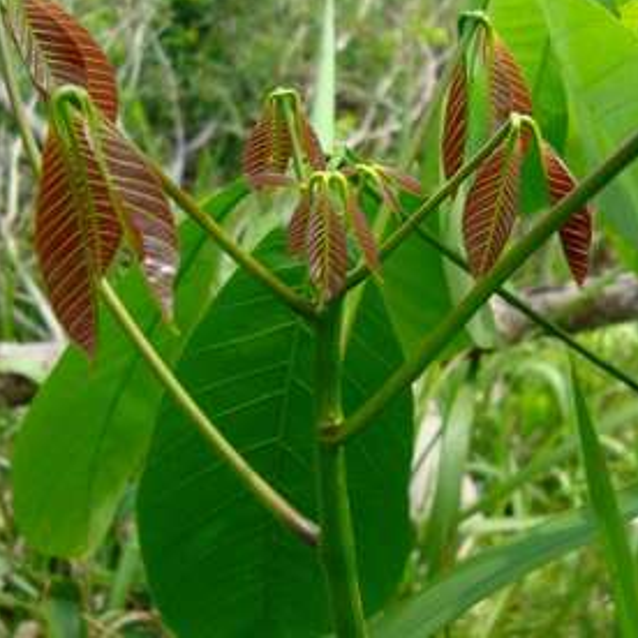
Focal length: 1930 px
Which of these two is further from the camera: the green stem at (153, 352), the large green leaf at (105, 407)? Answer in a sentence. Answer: Checking the green stem at (153, 352) against the large green leaf at (105, 407), the farther from the camera turns out to be the large green leaf.
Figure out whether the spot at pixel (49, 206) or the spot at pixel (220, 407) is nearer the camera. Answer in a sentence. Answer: Between the spot at pixel (49, 206) and the spot at pixel (220, 407), the nearer to the camera turns out to be the spot at pixel (49, 206).
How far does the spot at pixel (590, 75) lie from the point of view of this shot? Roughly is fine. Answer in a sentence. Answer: From where the picture was taken, the spot at pixel (590, 75) is about 60 cm away.
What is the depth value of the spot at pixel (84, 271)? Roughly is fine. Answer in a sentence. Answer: In camera coordinates, the spot at pixel (84, 271) has a depth of 55 cm.
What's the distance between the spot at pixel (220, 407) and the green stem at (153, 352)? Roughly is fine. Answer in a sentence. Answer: The estimated distance from the green stem at (153, 352) to the spot at pixel (220, 407) is 8 cm.
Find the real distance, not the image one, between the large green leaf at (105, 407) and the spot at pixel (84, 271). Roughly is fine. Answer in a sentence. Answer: The spot at pixel (84, 271) lies at a distance from the large green leaf at (105, 407) of about 21 cm.
